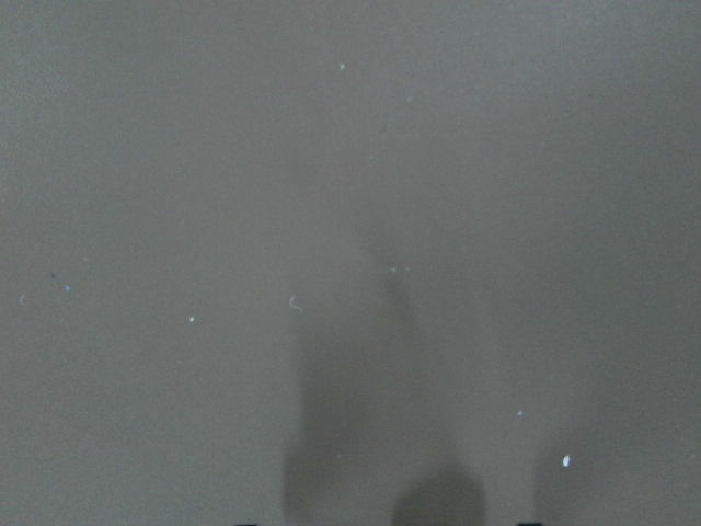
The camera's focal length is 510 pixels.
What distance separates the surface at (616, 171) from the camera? 160 millimeters
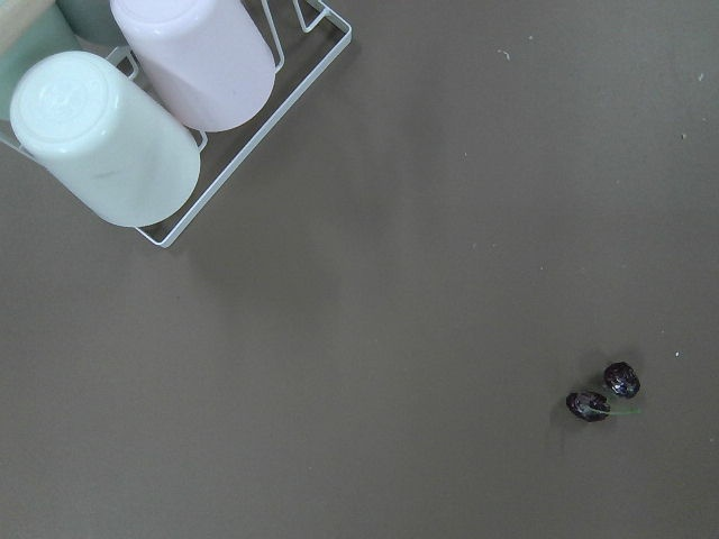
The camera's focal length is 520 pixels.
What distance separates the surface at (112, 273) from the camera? 398 millimeters
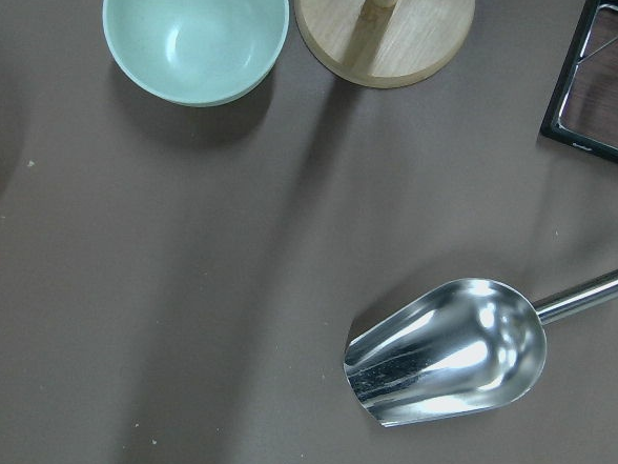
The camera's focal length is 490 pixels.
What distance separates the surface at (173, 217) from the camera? 393 millimeters
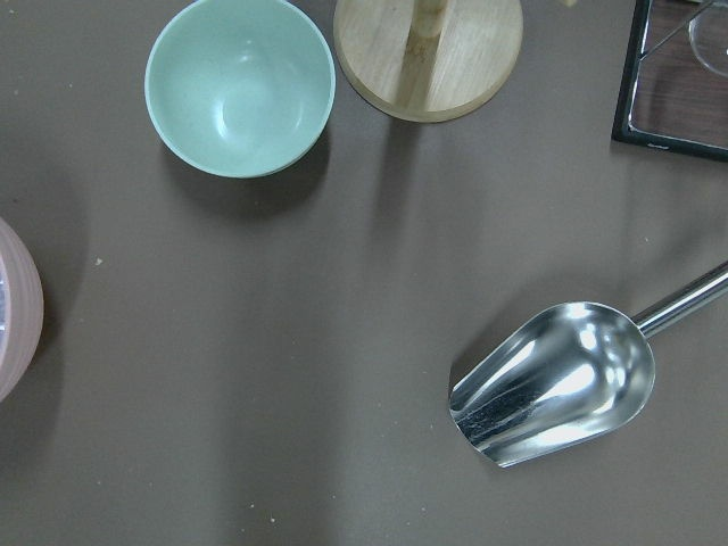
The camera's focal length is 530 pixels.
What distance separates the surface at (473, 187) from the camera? 417 millimeters
